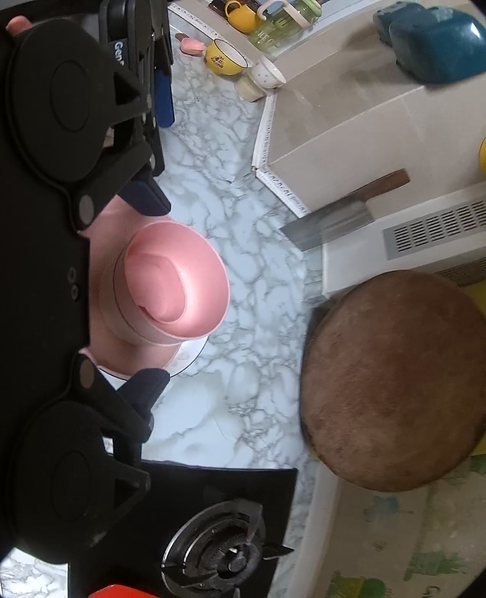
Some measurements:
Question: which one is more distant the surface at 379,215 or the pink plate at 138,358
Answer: the surface at 379,215

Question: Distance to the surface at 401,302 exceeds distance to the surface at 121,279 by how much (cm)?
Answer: 19.4 centimeters

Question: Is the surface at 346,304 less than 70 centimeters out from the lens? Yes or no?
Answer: yes

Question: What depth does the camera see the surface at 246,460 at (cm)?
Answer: 37.8 centimeters

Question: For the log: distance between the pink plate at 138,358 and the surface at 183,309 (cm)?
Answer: 6.7 centimeters

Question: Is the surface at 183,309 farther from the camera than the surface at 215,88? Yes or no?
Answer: no

